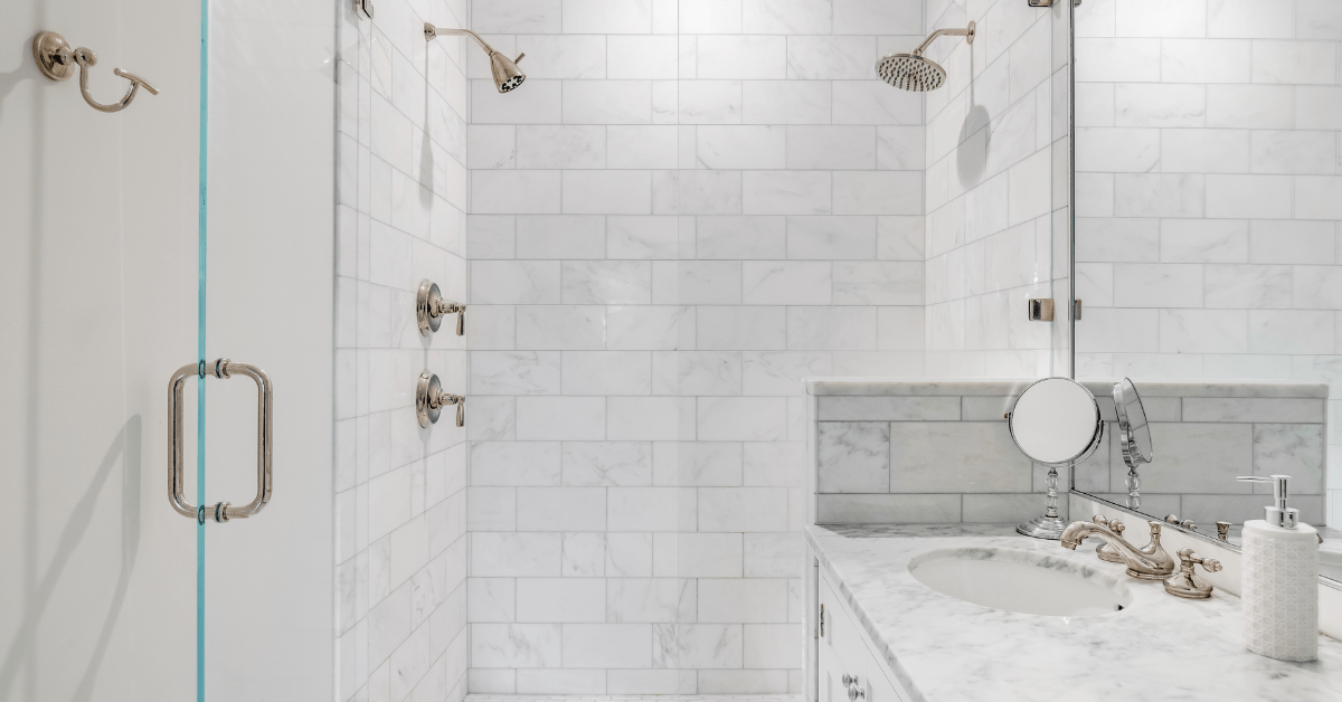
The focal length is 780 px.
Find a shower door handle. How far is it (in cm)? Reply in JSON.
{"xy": [261, 442], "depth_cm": 105.6}
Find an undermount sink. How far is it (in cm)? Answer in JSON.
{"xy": [1021, 580], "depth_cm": 118.7}
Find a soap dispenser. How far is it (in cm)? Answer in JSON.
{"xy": [1281, 580], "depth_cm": 80.4}
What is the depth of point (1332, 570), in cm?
87.5
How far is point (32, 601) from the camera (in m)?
0.883
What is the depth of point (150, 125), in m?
1.022
